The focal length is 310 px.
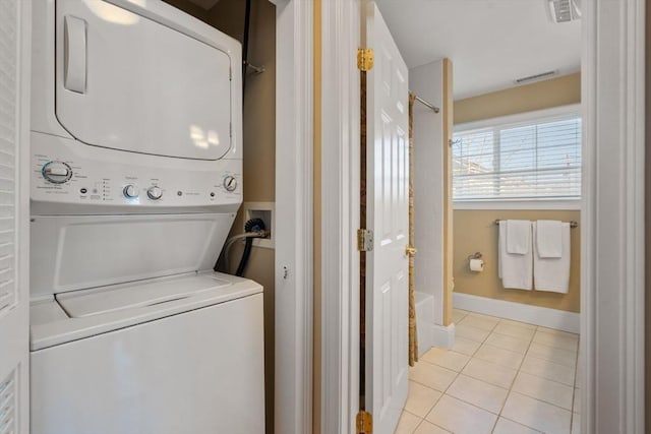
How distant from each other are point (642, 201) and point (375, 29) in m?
1.08

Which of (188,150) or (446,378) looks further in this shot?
(446,378)

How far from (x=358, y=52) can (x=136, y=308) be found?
120 cm

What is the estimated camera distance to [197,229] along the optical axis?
124 centimetres

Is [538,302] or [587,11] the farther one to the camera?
[538,302]

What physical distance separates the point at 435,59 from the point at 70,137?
2.52m

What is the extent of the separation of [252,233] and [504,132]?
2912mm

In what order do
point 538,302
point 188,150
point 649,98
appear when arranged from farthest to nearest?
point 538,302, point 188,150, point 649,98

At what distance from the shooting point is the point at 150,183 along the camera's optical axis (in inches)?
40.5

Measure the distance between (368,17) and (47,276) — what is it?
1.46m

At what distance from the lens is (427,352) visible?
8.16 feet

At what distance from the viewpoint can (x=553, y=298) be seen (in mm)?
2916

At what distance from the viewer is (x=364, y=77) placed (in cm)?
133

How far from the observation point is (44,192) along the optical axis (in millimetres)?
827

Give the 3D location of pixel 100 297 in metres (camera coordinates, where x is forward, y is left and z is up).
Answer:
(0.99, 0.71, -0.25)

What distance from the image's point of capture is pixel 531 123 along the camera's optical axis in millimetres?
2982

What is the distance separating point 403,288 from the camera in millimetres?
1698

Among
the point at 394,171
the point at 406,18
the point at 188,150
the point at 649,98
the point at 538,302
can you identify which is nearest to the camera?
the point at 649,98

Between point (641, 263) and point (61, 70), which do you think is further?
point (61, 70)

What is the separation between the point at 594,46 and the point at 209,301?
1.23m

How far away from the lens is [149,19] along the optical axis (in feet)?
3.38

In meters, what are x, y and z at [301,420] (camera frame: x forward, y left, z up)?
(1.22, 0.09, -0.79)

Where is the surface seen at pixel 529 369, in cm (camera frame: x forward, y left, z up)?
(220, -143, -107)
